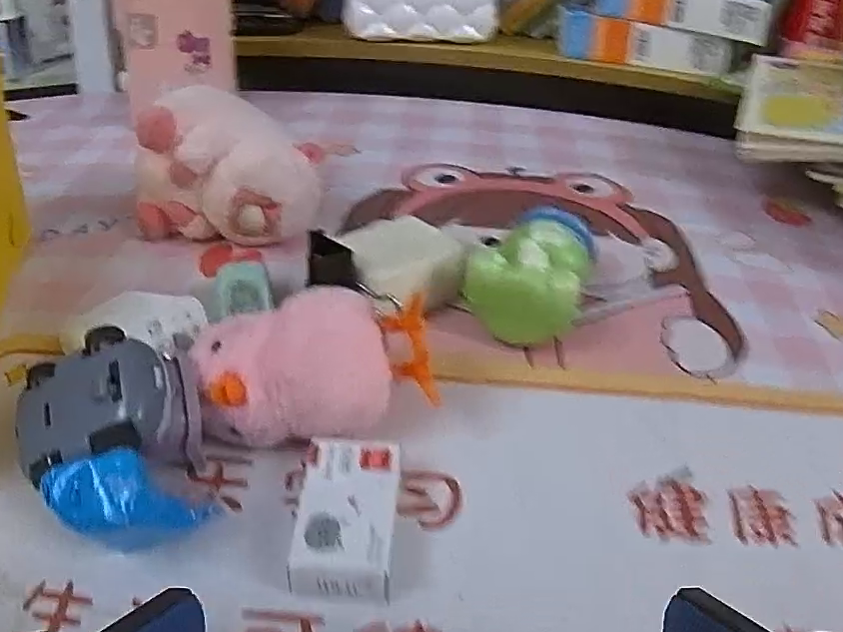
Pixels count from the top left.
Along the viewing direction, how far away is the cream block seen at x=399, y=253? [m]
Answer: 0.324 m
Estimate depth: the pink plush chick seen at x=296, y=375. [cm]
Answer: 24.6 cm
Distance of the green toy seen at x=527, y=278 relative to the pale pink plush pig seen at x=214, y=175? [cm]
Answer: 16.7 cm
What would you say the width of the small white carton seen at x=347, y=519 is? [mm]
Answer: 32 mm
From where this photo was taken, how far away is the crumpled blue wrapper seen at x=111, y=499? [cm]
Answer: 20.3 cm
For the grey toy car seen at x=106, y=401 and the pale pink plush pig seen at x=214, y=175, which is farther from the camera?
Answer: The pale pink plush pig
